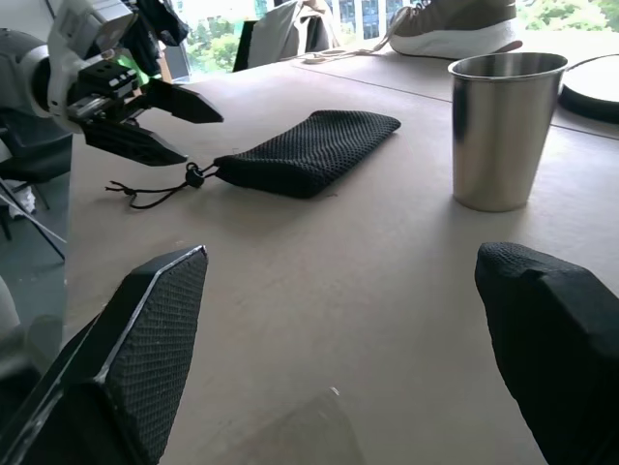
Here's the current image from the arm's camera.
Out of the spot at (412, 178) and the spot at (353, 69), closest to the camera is the spot at (412, 178).
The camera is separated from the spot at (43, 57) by 306 mm.
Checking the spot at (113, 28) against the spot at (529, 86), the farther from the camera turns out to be the spot at (113, 28).
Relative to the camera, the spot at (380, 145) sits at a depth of 362 mm.
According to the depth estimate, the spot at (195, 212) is 305 mm from the camera.
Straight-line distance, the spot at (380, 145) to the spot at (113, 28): 243 mm.
